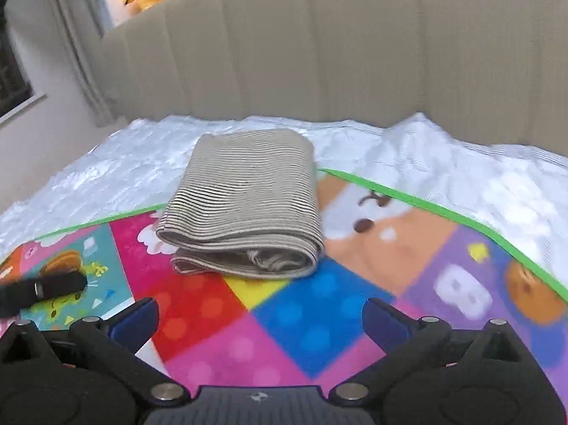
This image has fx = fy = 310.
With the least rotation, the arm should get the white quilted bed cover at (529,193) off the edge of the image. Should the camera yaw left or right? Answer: Left
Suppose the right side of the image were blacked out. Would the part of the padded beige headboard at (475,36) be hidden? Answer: Yes
